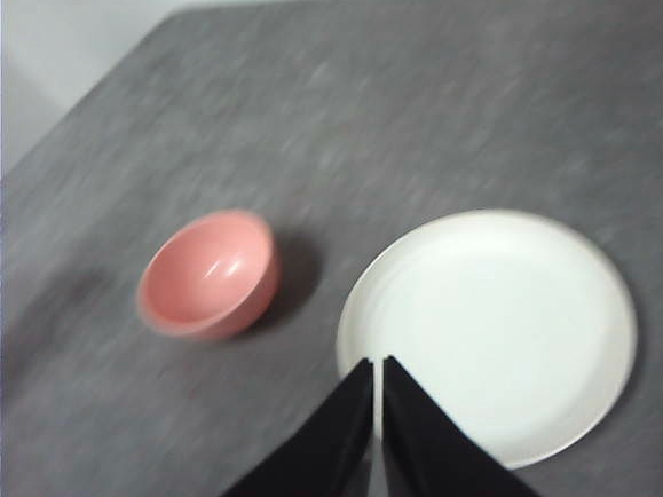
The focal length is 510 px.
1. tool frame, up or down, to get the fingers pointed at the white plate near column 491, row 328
Down.
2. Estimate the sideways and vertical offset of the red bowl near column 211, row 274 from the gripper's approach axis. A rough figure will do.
15 cm left, then 12 cm down.
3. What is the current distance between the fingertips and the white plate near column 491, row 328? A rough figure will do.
27 cm.
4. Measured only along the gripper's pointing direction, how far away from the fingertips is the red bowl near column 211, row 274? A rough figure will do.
34 cm.
